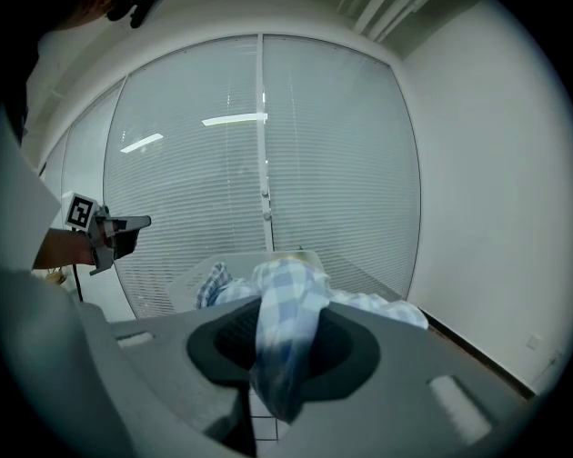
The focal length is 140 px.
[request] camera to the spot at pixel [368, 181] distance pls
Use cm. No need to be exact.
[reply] 70
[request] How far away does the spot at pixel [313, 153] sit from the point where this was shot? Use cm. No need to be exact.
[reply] 64
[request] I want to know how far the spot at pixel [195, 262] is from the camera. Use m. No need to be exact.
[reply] 0.64
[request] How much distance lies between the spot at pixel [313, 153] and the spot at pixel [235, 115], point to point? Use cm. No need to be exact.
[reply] 45
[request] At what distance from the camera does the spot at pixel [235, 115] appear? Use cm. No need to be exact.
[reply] 56
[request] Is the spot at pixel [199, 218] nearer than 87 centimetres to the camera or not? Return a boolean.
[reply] true
